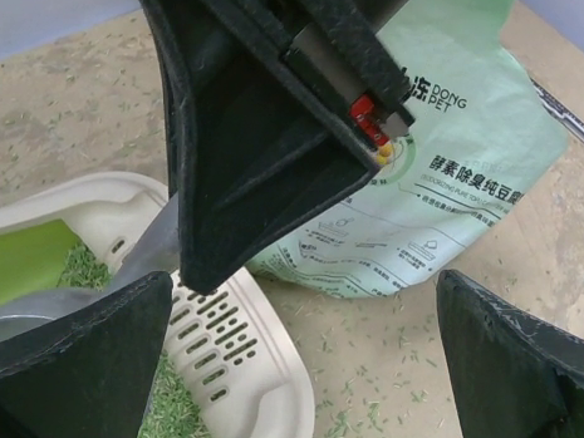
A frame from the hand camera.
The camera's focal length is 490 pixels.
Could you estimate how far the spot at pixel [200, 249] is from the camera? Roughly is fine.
17 centimetres

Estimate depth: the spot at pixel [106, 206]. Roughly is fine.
37 centimetres

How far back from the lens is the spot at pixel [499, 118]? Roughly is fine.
33 centimetres

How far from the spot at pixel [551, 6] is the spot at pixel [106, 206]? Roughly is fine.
70 centimetres

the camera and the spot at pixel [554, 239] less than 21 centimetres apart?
no

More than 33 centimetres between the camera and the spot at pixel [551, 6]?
yes

